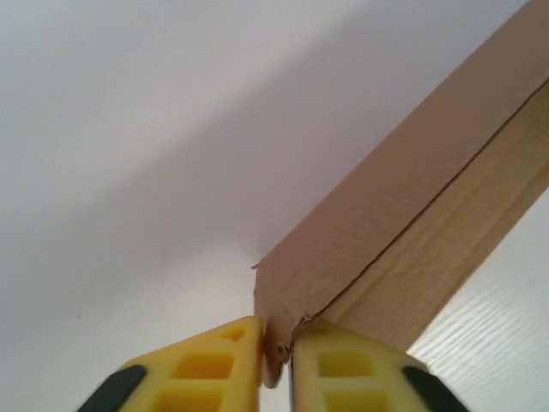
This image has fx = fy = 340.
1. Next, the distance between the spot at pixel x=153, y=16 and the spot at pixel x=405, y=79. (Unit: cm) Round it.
roughly 17 centimeters
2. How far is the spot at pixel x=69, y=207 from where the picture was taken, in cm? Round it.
Around 21 centimeters.
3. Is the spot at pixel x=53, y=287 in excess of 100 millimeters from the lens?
yes
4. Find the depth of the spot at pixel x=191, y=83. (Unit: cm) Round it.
Roughly 22 centimeters from the viewpoint.
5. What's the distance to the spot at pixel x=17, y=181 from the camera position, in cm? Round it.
Maybe 21 centimeters.
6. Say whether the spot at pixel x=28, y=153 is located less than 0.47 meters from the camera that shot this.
yes
